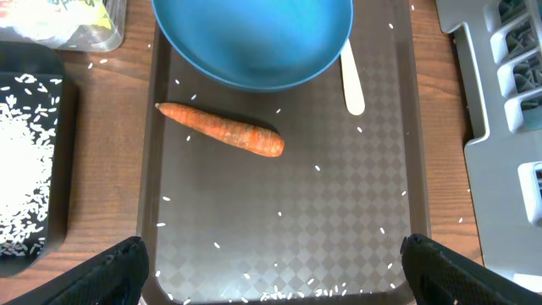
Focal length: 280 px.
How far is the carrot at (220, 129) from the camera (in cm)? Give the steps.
Real size ~ 12.4 cm
Opposite edges: (162, 113), (283, 147)
Apparent size = sqrt((283 - 162)**2 + (147 - 113)**2) = 126 px
Depth = focal length * real size / apparent size = 280 * 12.4 / 126 = 27.6 cm
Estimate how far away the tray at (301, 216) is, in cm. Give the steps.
Real size ~ 31.2 cm
Opposite edges: (144, 152), (422, 152)
Apparent size = 422 - 144 = 278 px
Depth = focal length * real size / apparent size = 280 * 31.2 / 278 = 31.4 cm
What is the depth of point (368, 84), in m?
0.332
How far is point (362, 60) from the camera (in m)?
0.336
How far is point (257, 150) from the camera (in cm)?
27.2
